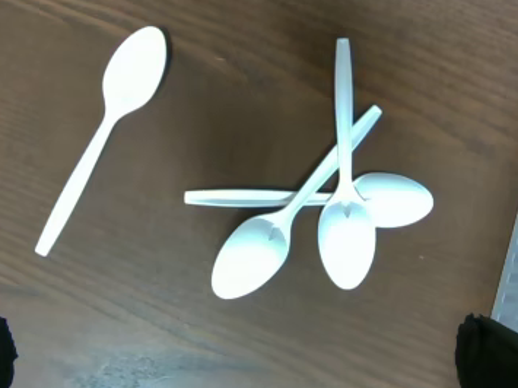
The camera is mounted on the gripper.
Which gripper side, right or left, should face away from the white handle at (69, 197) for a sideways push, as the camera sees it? Right.
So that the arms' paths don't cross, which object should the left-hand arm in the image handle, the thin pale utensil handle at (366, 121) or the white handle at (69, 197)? The white handle.
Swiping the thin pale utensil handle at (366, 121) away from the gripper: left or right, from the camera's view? Right.
